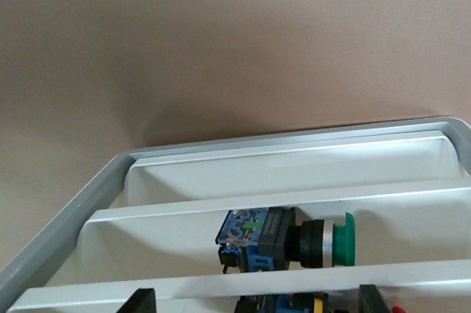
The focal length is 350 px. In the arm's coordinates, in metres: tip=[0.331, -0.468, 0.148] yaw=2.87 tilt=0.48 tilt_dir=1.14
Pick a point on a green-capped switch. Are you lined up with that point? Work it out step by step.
Green-capped switch: at (296, 241)
Going straight down, the gripper lands at: (259, 294)
Gap right in the image: about 0.017 m
Gap up in the image: about -0.005 m (measured parallel to the ground, though from here the point appears above the landing spot)
Image right, in the arm's axes = (cos(yaw), sin(yaw)) = (cos(2.87), sin(2.87)) = (-0.963, 0.268)
Image up, in the arm's axes = (-sin(yaw), cos(yaw)) = (-0.268, -0.963)
Move = gap right * image right + gap up * image up = 0.017 * (-0.963, 0.268) + (-0.005) * (-0.268, -0.963) = (-0.015, 0.009) m
Target = tip + move = (0.331, -0.468) + (-0.015, 0.009) = (0.316, -0.459) m
Length of the move = sqrt((-0.015)^2 + 0.009^2) = 0.017 m
Lined up (within 0.02 m)? 0.017 < 0.02, so yes
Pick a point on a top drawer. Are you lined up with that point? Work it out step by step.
Top drawer: at (101, 292)
Going straight down, the gripper lands at: (259, 294)
Gap right in the image: about -0.077 m
Gap up in the image: about -0.002 m
Image right, in the arm's axes = (cos(yaw), sin(yaw)) = (cos(2.87), sin(2.87)) = (-0.963, 0.268)
Image up, in the arm's axes = (-sin(yaw), cos(yaw)) = (-0.268, -0.963)
Move = gap right * image right + gap up * image up = -0.077 * (-0.963, 0.268) + (-0.002) * (-0.268, -0.963) = (0.075, -0.019) m
Target = tip + move = (0.331, -0.468) + (0.075, -0.019) = (0.406, -0.487) m
Length of the move = sqrt(0.075^2 + (-0.019)^2) = 0.077 m
Lined up (within 0.02 m)? 0.077 >= 0.02, so no
